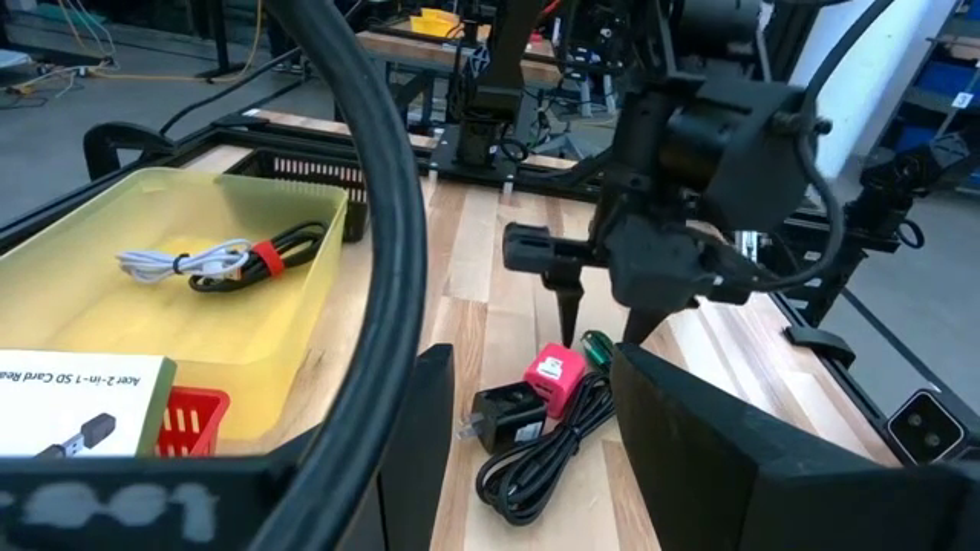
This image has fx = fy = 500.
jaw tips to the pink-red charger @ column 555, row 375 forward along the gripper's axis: 20.5 cm
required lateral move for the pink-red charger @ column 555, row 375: Right
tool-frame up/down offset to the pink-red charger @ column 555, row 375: 12.4 cm down
